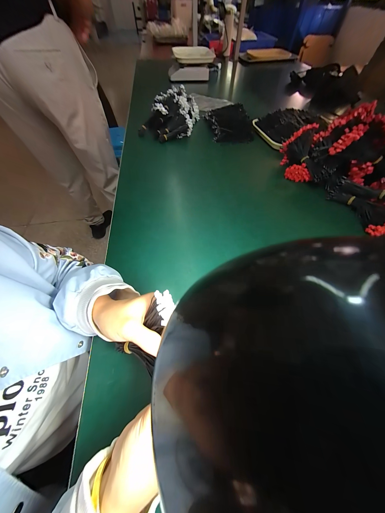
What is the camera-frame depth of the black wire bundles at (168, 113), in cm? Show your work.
Edge pixels: (182, 85), (155, 139)
Actual span across the view ≈ 24.2 cm
Span in pixels = √((182 - 155)² + (139 - 85)²) = 60 px
Focal length ≈ 160 px
Depth = focal length × actual span / span in pixels = 160 × 24.2 / 60 = 64.5 cm
